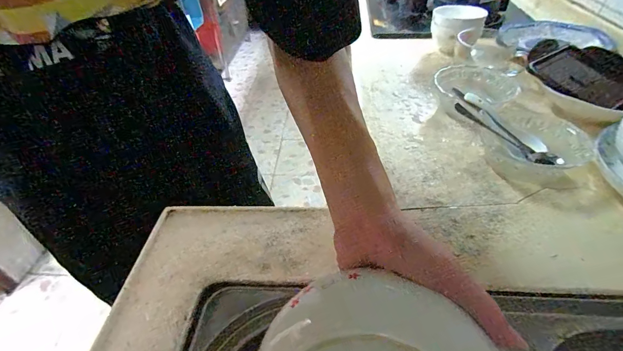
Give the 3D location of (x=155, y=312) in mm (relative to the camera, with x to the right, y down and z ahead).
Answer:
(-155, 136, 332)

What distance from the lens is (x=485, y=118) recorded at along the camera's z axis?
0.463 m

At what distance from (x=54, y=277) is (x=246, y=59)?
198.1 cm

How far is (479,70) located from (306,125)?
1.431ft

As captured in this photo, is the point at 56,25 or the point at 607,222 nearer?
the point at 56,25

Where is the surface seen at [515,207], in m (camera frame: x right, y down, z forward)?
(0.249, 0.039, 0.408)

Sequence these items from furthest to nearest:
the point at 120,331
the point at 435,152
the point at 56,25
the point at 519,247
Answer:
the point at 435,152
the point at 519,247
the point at 120,331
the point at 56,25

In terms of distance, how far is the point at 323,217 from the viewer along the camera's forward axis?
410 mm

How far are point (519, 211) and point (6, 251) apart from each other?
1573mm

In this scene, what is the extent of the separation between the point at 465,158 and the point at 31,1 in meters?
0.490

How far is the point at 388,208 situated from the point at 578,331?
0.274 meters

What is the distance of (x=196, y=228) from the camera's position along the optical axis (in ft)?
1.356

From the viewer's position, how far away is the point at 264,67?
2309 mm

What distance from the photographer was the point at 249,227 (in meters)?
0.410

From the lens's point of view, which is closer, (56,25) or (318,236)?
(56,25)

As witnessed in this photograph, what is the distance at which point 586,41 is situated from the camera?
2.219 ft

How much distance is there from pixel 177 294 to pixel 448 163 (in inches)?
15.16

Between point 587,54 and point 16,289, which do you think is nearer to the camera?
point 587,54

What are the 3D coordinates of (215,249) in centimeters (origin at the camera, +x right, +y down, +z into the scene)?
(-11.1, 8.5, 38.7)

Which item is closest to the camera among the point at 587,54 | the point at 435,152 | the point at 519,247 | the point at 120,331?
the point at 120,331

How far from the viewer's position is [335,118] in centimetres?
31.6

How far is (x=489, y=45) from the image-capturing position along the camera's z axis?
0.710 m

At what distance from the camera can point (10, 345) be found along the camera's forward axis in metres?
1.108
